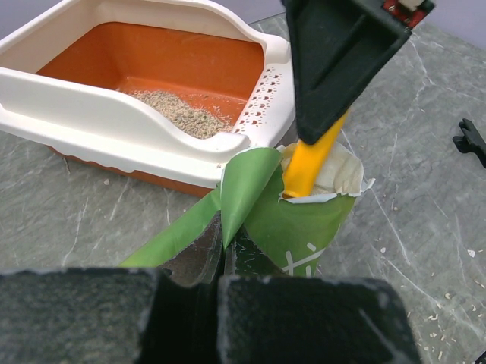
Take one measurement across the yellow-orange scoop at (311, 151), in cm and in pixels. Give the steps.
Physical size ≈ 2.2 cm
Edge pixels: (297, 144), (326, 158)
Size in pixels = sqrt((326 - 297)^2 + (158 - 144)^2) = 32 px
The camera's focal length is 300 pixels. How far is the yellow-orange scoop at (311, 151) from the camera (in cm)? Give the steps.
Distance from the camera = focal length * physical size / size in pixels = 300 * 2.2 / 32 = 20.6 cm
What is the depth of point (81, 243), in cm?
39.0
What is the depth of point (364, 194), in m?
0.417
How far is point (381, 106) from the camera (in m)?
0.523
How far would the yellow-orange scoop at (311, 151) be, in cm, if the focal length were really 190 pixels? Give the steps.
Distance from the camera = focal length * physical size / size in pixels = 190 * 2.2 / 32 = 13.1 cm
